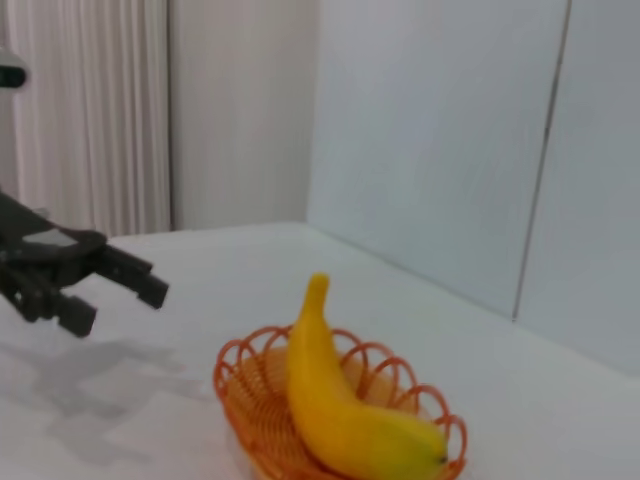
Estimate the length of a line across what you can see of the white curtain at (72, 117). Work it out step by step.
Physical size ≈ 40.3 cm
Endpoints: (14, 118), (167, 116)
Size in pixels = sqrt((167 - 14)^2 + (118 - 116)^2) = 153 px
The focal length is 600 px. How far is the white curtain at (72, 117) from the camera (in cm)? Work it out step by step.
Depth = focal length * physical size / size in pixels = 600 * 40.3 / 153 = 158.0 cm
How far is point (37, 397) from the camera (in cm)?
43.1
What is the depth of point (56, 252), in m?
0.377
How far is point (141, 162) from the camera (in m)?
1.802
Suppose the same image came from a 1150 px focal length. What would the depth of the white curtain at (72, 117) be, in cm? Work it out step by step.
Depth = focal length * physical size / size in pixels = 1150 * 40.3 / 153 = 302.9 cm
